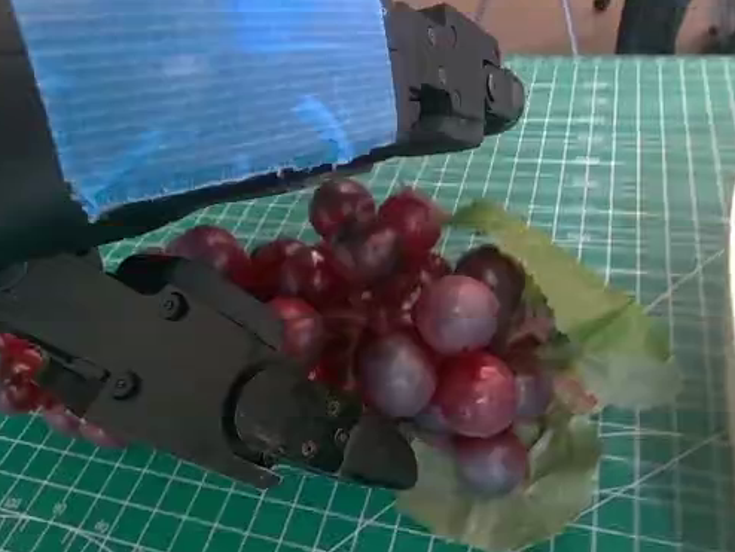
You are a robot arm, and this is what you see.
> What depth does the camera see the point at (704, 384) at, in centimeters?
Approximately 16.1 cm.
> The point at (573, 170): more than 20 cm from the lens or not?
Yes.
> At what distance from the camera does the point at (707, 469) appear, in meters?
Depth: 0.144 m.
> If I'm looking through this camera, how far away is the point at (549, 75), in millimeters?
It's about 288 mm away.
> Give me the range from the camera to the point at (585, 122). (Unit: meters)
About 0.257 m.
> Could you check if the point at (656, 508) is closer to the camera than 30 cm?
Yes.
